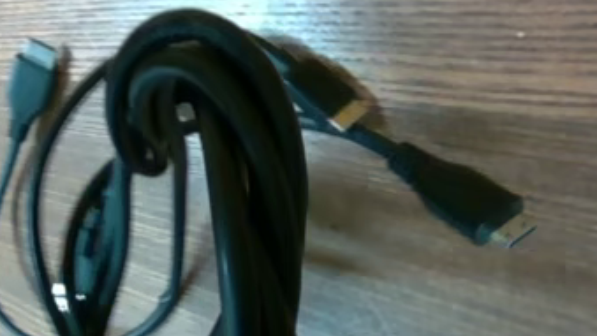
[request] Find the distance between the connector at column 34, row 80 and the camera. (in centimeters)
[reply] Roughly 27.7 centimeters.
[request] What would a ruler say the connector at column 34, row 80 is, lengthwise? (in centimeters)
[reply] Approximately 5.1 centimeters.
